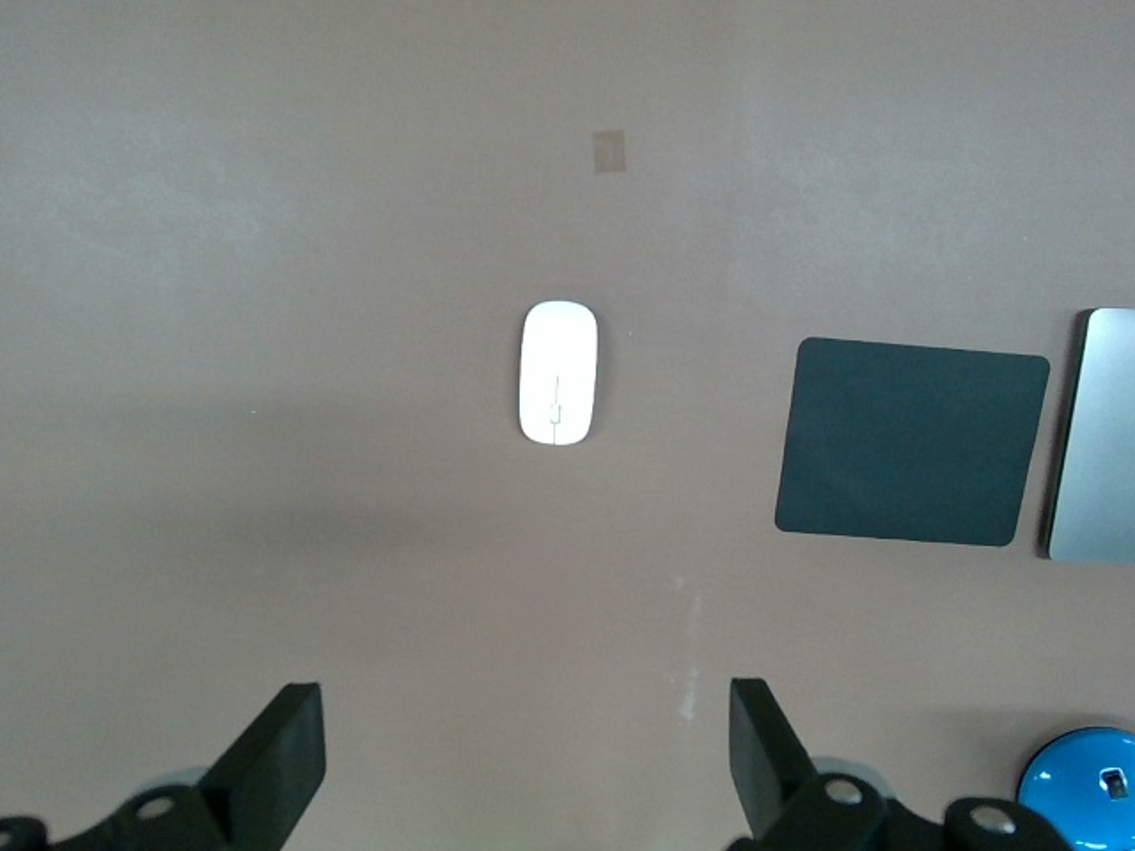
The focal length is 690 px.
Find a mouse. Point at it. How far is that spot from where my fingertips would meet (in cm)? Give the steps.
Where the fingertips would meet: pixel (529, 692), depth ≈ 16.4 cm
Mouse: pixel (561, 328), depth ≈ 52.7 cm
Ahead = object depth - fingertip depth = 52.7 - 16.4 = 36.3 cm
Right of the fingertips ≈ 0.1 cm
Down from the fingertips ≈ -14.2 cm
Total distance = sqrt(ahead^2 + right^2 + down^2) = sqrt(36.3^2 + 0.1^2 + (-14.2)^2) = 39.0 cm
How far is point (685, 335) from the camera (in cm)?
54.5
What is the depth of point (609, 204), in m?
0.52
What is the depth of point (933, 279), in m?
0.54
